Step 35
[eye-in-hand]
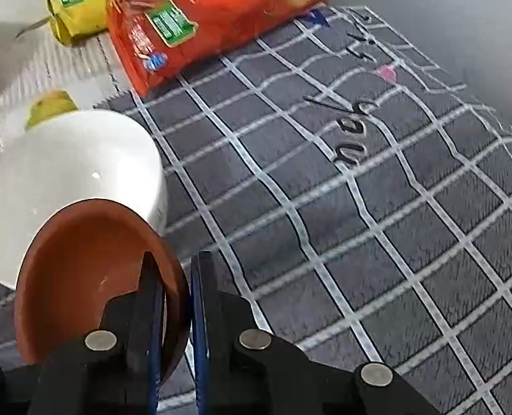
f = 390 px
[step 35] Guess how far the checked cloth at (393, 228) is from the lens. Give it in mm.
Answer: Approx. 232 mm.
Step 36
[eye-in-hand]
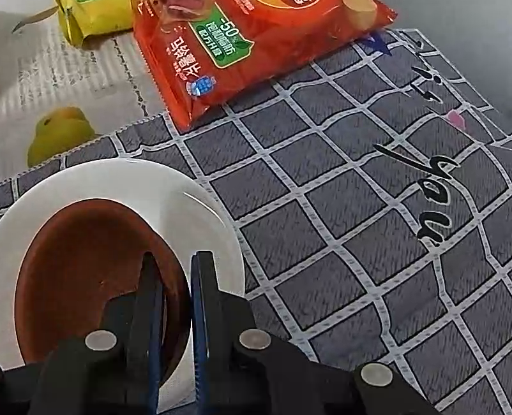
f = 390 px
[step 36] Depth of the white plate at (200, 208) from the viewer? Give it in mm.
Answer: Approx. 174 mm.
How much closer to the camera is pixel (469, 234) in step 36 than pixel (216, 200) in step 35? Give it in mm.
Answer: 40 mm.
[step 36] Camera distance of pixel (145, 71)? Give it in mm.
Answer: Approx. 301 mm.
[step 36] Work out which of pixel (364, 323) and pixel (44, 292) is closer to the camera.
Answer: Pixel (44, 292).
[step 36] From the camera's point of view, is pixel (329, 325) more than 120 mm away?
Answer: Yes.
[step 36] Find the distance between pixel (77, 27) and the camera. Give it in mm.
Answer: Approx. 290 mm.
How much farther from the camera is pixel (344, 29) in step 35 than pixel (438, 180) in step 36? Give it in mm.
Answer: 110 mm.
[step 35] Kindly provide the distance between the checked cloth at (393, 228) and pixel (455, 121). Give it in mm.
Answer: Approx. 101 mm.
